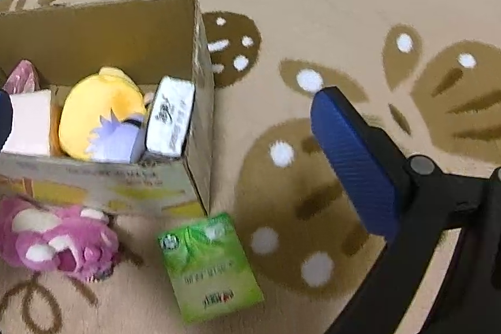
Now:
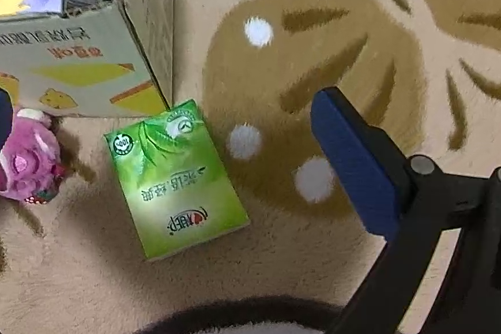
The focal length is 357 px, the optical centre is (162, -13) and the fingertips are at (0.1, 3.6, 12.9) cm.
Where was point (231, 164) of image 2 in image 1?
[253, 257]
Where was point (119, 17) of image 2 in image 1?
[182, 169]
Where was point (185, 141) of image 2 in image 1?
[220, 242]
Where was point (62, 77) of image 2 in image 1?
[126, 193]
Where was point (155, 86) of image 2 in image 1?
[199, 202]
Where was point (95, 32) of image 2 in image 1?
[163, 175]
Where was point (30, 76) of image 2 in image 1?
[99, 190]
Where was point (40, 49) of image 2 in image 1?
[115, 179]
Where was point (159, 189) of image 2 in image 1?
[198, 276]
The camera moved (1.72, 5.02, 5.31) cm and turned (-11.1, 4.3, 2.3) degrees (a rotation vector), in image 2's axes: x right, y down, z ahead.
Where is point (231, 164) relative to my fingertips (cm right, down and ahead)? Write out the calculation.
In image 1: (253, 257)
Lens distortion: too large to triangulate
Estimated depth ≈ 18.1 cm
Right of the camera ≈ 3.9 cm
Down from the camera ≈ 10.0 cm
Offset = (right, down, depth) − fingertips = (3.9, 10.0, 18.1) − (0.1, 3.6, 12.9) = (3.8, 6.4, 5.2) cm
If I closed now, would that point be between the fingertips? no
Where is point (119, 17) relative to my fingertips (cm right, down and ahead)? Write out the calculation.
In image 1: (182, 169)
Lens distortion: too large to triangulate
Estimated depth ≈ 13.6 cm
Right of the camera = (x − centre x) × depth / focal length = (119 − 162) × 13.6 / 357 = -1.6 cm
Down from the camera = (y − centre y) × depth / focal length = (17 − (-13)) × 13.6 / 357 = 1.1 cm
Offset = (right, down, depth) − fingertips = (-1.6, 1.1, 13.6) − (0.1, 3.6, 12.9) = (-1.7, -2.5, 0.7) cm
If I closed now, would that point be between the fingertips? no
